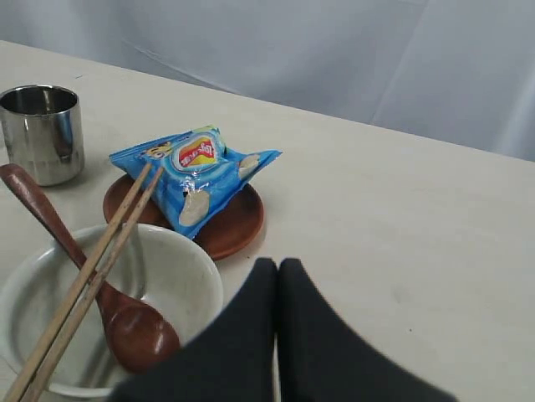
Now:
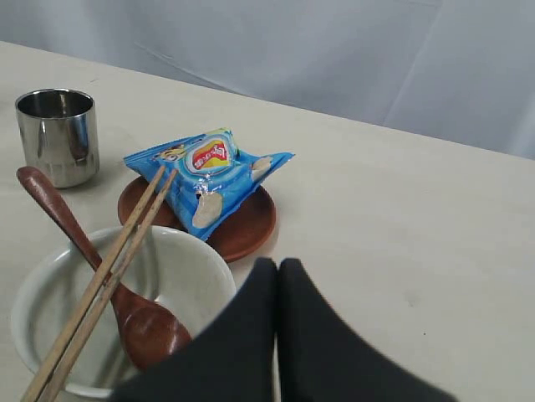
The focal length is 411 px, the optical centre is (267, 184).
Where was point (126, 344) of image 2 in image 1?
[112, 343]
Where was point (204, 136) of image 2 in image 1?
[191, 133]
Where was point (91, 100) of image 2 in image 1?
[75, 96]
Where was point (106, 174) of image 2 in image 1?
[91, 172]
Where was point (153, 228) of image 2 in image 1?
[139, 226]
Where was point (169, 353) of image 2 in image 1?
[155, 351]
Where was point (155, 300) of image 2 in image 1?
[141, 298]
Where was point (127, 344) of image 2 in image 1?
[113, 343]
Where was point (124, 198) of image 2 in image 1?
[109, 196]
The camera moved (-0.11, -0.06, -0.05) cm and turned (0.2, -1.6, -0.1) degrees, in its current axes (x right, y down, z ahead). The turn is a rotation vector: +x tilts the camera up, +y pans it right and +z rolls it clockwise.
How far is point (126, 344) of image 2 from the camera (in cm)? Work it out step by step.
In image 1: (112, 343)
Lens distortion: small
With the camera's turn undone = (112, 343) rotated by (-0.2, 1.6, 0.1) degrees = (125, 343)
Parallax in x = 125 - 126 = -1 px, too small to triangulate
Estimated depth: about 26.7 cm
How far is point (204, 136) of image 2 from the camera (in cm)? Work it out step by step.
In image 1: (191, 133)
Lens distortion: small
With the camera's turn undone = (191, 133) rotated by (-0.2, 1.6, 0.1) degrees = (203, 135)
Parallax in x = 203 - 204 = -1 px, too small to triangulate
Estimated depth: about 42.3 cm
